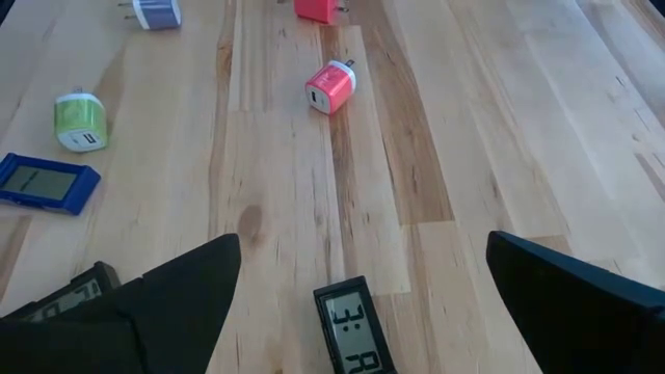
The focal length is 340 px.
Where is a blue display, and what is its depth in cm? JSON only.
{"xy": [45, 185], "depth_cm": 24.0}
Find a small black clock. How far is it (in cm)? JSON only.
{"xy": [358, 351], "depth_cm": 20.0}
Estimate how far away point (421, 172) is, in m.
0.276
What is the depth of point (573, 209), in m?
0.267
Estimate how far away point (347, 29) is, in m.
0.357
